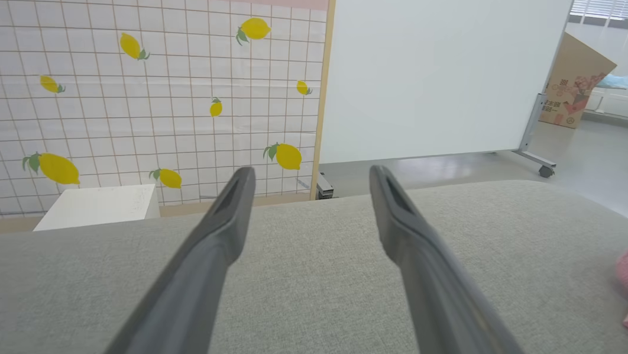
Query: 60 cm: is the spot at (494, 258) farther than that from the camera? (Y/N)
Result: N
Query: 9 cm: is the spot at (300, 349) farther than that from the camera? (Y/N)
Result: Y
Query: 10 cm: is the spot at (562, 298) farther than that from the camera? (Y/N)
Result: Y
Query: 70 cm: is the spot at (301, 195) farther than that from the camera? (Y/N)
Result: Y
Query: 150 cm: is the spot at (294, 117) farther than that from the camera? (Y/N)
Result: N
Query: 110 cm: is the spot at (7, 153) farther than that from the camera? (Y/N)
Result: N
